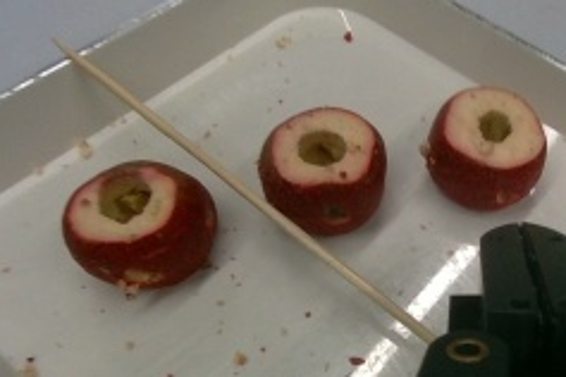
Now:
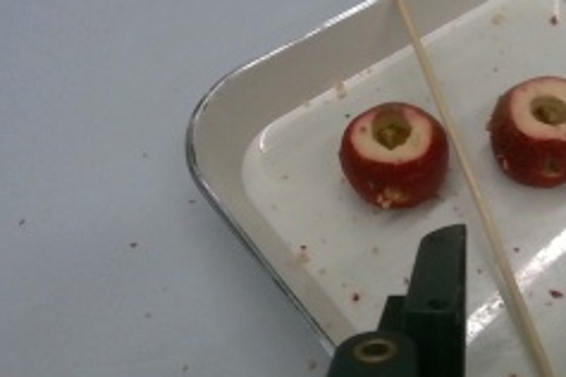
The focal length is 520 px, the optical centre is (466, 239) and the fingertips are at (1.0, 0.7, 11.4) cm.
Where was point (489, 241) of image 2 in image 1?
[275, 310]
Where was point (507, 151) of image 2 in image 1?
[277, 203]
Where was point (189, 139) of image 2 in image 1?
out of view
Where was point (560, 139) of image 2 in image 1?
[332, 182]
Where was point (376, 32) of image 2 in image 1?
[127, 72]
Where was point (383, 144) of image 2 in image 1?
[113, 217]
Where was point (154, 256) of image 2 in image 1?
out of view
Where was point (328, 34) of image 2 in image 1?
[44, 86]
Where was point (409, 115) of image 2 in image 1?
[148, 177]
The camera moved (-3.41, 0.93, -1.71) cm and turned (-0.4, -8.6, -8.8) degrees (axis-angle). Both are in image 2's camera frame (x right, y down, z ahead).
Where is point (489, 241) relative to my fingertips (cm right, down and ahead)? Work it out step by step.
Match in image 1: (275, 310)
Lens distortion: small
Without the rotation = (275, 310) rotated by (0.4, 8.6, 8.8) degrees = (352, 280)
Disparity in x = 352 - 489 = -137 px
Pixels from centre = 352 - 466 = -114 px
Depth = (focal length * move right - pixels from centre * move ahead) / disparity = (520 * (-3.41) - (-114) * (-1.71)) / (-137) = (-1773.2 - 194.94) / (-137) = -1968.14 / (-137) = 14.4 cm
Right of the camera = (x - centre x) * depth / focal length = (489 - 466) * 14.4 / 520 = 0.6 cm
Down from the camera = (y - centre y) * depth / focal length = (241 - 239) * 14.4 / 520 = 0.1 cm
Offset = (right, down, depth) - fingertips = (0.6, 0.1, 14.4) - (1.0, 0.7, 11.4) = (-0.4, -0.6, 3.0) cm
Between the fingers? no
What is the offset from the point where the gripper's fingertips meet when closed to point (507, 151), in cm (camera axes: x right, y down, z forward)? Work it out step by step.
Match in image 1: (277, 203)
Lens distortion: small
Without the rotation = (277, 203) rotated by (0.4, 8.6, 8.8) degrees = (369, 179)
Disparity in x = 369 - 507 = -138 px
Pixels from centre = 369 - 466 = -97 px
Depth = (focal length * move right - pixels from centre * move ahead) / disparity = (520 * (-3.41) - (-97) * (-1.71)) / (-138) = (-1773.2 - 165.87) / (-138) = -1939.07 / (-138) = 14.1 cm
Right of the camera = (x - centre x) * depth / focal length = (507 - 466) * 14.1 / 520 = 1.1 cm
Down from the camera = (y - centre y) * depth / focal length = (151 - 239) * 14.1 / 520 = -2.4 cm
Offset = (right, down, depth) - fingertips = (1.1, -2.4, 14.1) - (1.0, 0.7, 11.4) = (0.1, -3.1, 2.7) cm
Between the fingers? no
